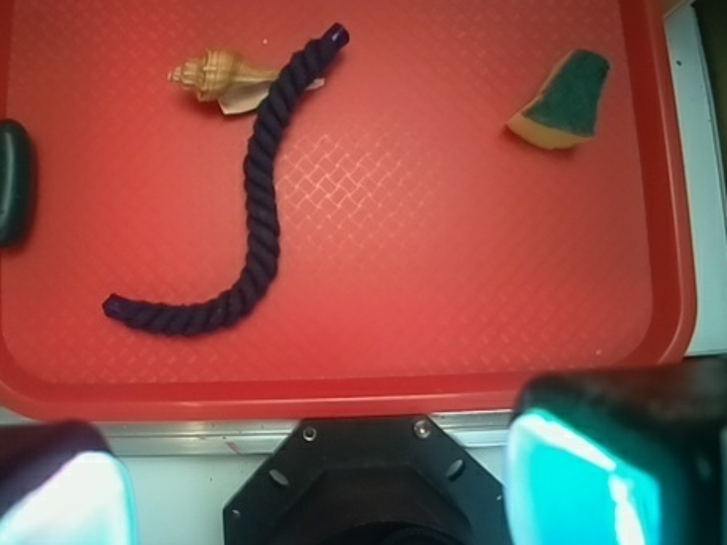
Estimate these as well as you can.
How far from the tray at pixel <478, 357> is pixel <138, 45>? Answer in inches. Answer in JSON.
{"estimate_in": 10.6}
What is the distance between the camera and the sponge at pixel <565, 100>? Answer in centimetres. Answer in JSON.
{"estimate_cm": 29.9}
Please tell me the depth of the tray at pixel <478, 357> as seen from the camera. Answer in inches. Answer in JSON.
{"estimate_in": 11.7}
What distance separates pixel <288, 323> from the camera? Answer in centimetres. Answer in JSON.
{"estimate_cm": 28.9}
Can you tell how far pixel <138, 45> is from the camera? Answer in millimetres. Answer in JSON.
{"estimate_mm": 293}
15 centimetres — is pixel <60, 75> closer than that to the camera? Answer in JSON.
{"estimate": false}
